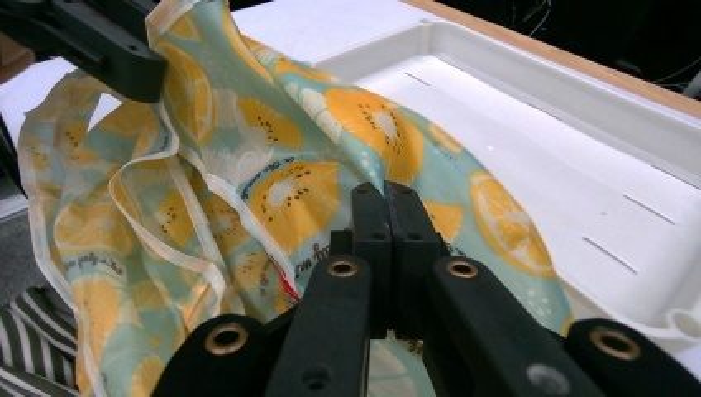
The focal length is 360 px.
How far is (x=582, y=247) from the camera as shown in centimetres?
23.9

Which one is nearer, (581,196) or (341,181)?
(341,181)

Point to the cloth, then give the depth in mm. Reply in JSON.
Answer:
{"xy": [290, 134], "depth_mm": 147}

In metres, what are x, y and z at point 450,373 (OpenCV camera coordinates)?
(0.018, 0.032, 0.066)

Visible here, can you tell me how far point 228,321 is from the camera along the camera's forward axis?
61 millimetres

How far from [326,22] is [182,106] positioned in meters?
0.376

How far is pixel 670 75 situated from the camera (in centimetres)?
153.3

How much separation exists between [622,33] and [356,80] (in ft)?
4.953

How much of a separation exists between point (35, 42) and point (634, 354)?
0.654 feet

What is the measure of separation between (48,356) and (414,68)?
1.344 feet

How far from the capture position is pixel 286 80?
13.9 centimetres

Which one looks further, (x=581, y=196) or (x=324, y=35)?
(x=324, y=35)

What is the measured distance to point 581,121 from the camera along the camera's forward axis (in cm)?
32.8

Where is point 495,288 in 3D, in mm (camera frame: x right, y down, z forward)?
(27, 17, 66)

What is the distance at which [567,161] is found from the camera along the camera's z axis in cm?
29.6

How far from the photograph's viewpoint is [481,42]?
14.69 inches

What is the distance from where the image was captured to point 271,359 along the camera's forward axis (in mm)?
61
